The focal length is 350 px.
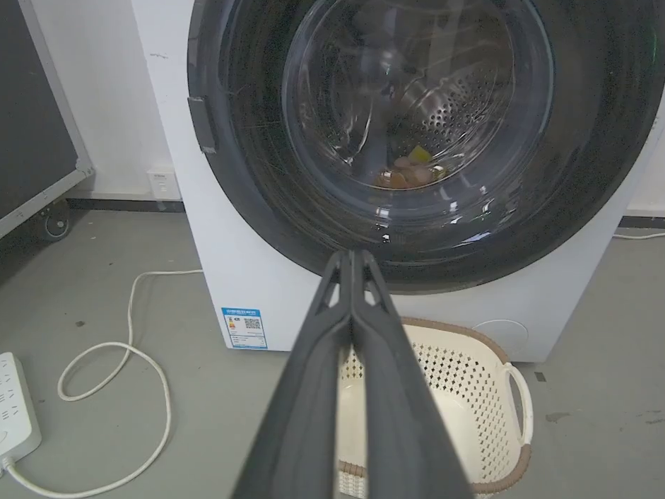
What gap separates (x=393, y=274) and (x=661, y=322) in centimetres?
72.4

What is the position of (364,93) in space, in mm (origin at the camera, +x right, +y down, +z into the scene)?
(39, -193, 421)

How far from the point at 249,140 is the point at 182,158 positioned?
106 millimetres

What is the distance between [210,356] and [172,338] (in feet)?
0.35

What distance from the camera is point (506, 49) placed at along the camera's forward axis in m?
0.36

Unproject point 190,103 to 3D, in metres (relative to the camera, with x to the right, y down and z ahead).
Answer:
(-0.157, -0.161, 0.384)

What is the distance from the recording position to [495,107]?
0.40 meters

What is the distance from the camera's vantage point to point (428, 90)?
1.339 ft

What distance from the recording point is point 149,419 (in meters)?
0.62

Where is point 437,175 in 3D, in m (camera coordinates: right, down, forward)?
(0.146, -0.102, 0.468)

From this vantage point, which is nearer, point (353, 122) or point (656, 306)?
point (353, 122)

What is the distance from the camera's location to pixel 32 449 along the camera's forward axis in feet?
1.91

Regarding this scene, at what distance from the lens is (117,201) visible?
1.20 metres

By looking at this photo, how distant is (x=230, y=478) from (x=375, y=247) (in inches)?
15.93

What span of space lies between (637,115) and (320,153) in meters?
0.36

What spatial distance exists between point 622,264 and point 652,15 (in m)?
0.84

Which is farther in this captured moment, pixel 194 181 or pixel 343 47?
pixel 194 181

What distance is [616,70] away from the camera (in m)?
0.31

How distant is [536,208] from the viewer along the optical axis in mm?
403

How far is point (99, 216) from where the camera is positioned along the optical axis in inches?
47.39

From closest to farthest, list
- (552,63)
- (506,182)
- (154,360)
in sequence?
(552,63), (506,182), (154,360)

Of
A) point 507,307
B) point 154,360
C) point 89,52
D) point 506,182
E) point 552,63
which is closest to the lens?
point 552,63

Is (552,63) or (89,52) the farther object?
(89,52)
